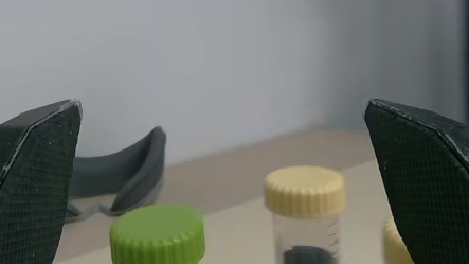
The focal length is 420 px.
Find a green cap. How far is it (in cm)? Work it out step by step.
Pixel: (157, 240)
Opposite edges: (110, 244), (204, 236)
Span in the image = sqrt((204 - 110)^2 + (244 - 236)^2) = 94 px
Actual span ≈ 3.4 cm
Distance from the camera = focal length * actual span / span in the image = 420 * 3.4 / 94 = 15.2 cm
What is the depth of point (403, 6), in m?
0.90
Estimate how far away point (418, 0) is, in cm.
92.7
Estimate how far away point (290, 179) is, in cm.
18.7
